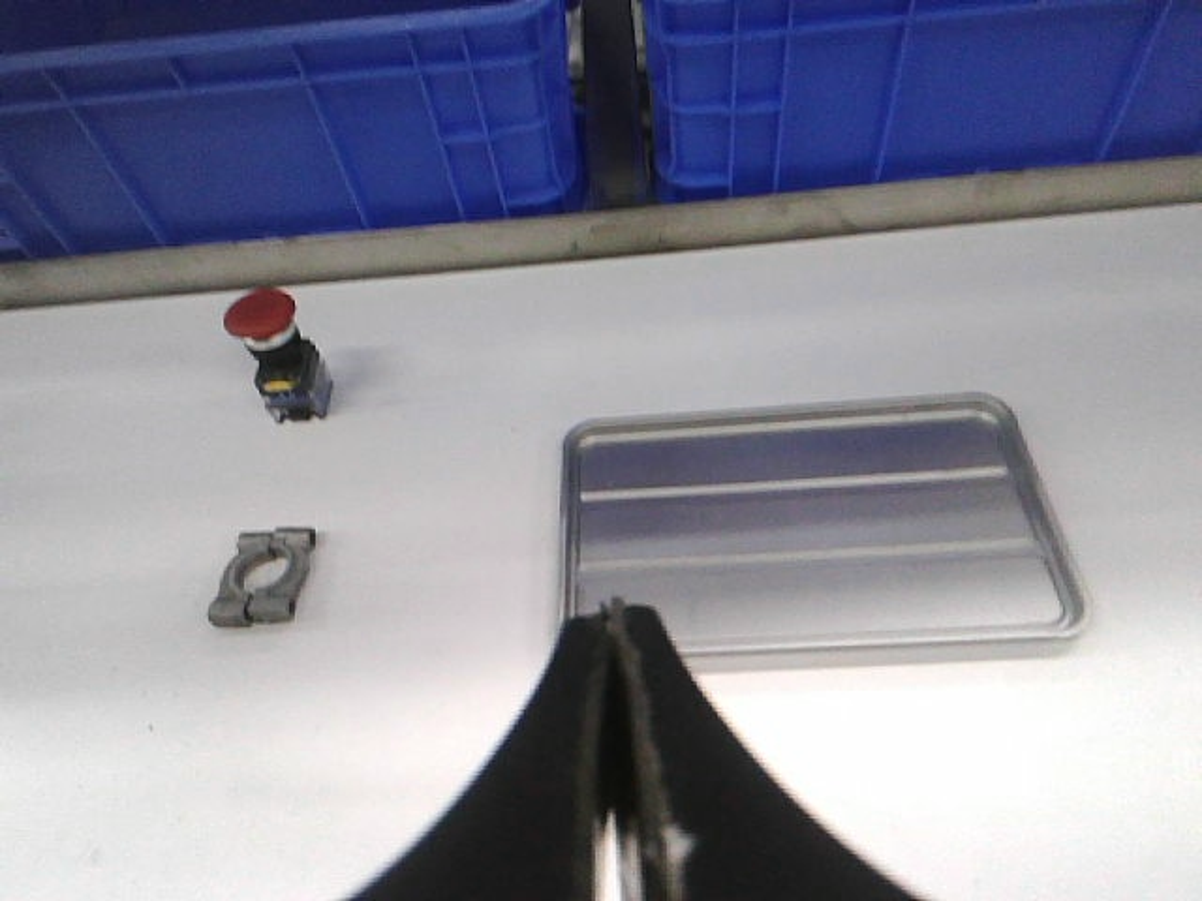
Input: Give an estimate of the overall length of the metal tray. Measure in millimeters. Roughly is fine.
Output: 231 mm
Input: Depth of the small blue bin seen at (x=164, y=121) from the viewer in millimeters? Roughly is fine.
Output: 541 mm
Input: how far away is the metal tray seen at (x=891, y=524) from the small blue bin seen at (x=164, y=121)
Measure in millimeters. Roughly is fine.
Output: 462 mm
